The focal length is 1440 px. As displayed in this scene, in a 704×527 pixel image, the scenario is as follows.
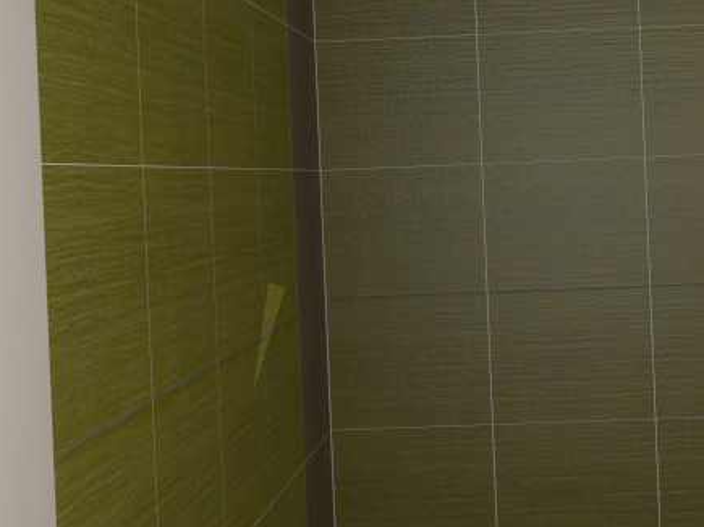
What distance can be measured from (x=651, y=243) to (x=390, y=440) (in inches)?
41.3

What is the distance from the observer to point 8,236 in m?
1.92

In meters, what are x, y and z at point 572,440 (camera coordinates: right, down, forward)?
(0.71, 0.57, 4.59)

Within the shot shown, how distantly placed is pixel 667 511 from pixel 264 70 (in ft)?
6.48

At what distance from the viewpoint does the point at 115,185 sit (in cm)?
240

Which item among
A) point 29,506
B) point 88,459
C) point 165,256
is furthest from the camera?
point 165,256

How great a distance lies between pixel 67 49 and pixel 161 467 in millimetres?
829

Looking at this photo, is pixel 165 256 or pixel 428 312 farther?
pixel 428 312

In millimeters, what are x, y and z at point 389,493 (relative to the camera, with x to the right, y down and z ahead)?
(124, 740, 4678)

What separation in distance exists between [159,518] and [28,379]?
2.30 feet

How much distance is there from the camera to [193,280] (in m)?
2.91

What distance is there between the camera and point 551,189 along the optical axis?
4.55 m

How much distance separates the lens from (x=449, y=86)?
4571 millimetres

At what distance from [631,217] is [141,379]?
2.38 m

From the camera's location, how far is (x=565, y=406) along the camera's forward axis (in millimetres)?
4587

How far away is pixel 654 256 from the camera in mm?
4523

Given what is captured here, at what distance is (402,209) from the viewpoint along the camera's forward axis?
15.1 feet

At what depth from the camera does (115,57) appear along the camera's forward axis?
242 cm

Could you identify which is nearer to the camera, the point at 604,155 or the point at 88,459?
the point at 88,459

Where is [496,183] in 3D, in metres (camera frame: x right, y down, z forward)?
(0.46, -0.26, 4.57)

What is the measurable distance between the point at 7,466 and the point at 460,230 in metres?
2.83

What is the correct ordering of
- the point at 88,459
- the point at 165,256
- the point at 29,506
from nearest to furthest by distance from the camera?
the point at 29,506, the point at 88,459, the point at 165,256

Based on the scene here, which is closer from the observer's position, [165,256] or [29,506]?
[29,506]
